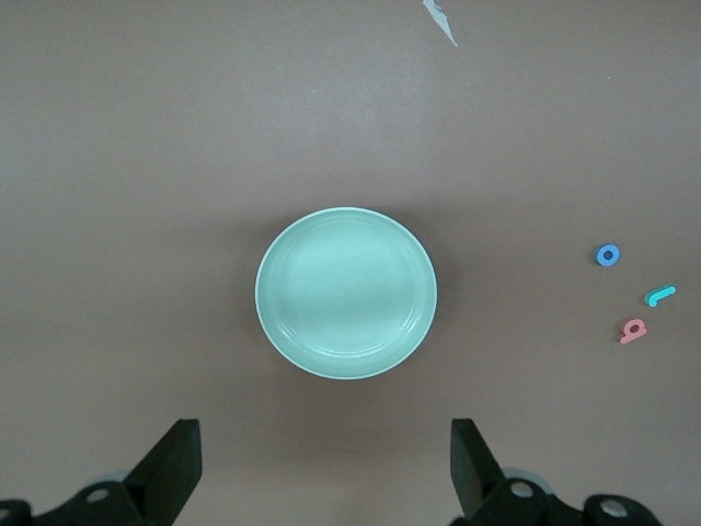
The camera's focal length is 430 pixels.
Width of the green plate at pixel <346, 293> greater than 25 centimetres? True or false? false
